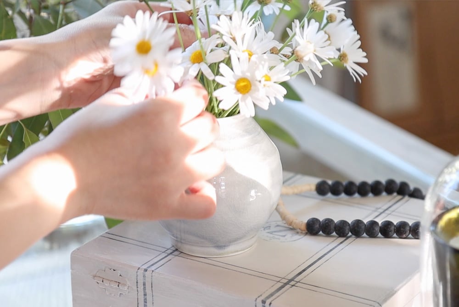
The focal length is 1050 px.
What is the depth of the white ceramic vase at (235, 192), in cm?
90.7
